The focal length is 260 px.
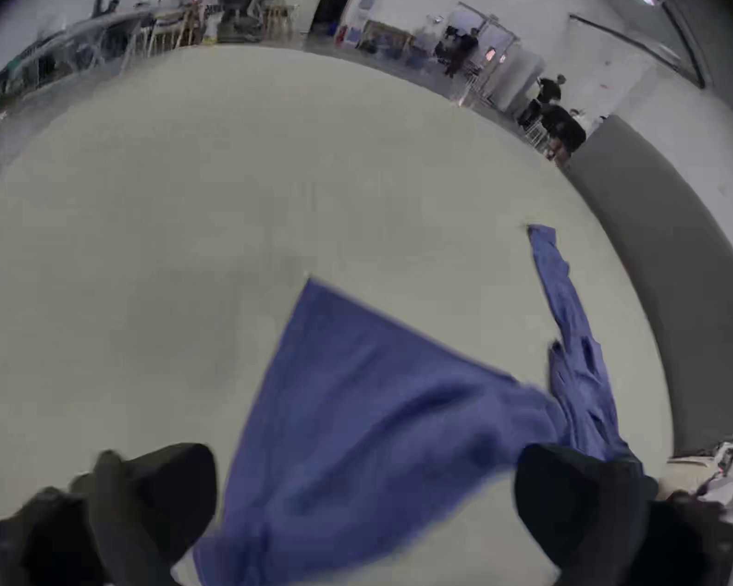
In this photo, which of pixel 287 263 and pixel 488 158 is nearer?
pixel 287 263

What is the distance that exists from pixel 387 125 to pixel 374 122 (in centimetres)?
3.3

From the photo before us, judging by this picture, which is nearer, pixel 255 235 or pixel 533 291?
pixel 255 235

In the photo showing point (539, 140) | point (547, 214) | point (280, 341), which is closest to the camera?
point (280, 341)

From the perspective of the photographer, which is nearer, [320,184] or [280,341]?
[280,341]

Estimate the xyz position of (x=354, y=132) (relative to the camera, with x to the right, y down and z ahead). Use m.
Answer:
(-0.020, -0.298, 0.433)

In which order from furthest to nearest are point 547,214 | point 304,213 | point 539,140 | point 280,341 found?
1. point 539,140
2. point 547,214
3. point 304,213
4. point 280,341

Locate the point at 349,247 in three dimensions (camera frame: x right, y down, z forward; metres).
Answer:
(-0.018, -0.049, 0.280)

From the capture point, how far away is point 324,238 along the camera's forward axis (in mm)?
275

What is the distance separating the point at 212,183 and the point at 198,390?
0.785 feet

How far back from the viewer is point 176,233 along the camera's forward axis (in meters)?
0.221

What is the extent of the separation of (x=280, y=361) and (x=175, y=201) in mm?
225

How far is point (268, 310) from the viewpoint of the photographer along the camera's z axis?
21.4 cm

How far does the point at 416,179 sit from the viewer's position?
40.6 centimetres

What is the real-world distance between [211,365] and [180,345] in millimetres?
33

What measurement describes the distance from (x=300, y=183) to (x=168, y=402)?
28.0 cm

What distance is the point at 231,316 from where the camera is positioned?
0.201 metres

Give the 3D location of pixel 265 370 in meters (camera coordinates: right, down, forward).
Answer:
(-0.079, 0.060, 0.189)

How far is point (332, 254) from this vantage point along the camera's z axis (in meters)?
0.267

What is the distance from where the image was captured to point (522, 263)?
39.2cm

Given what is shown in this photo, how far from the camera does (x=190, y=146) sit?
0.293 metres

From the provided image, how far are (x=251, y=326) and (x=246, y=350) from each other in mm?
22

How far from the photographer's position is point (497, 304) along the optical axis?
0.315 meters
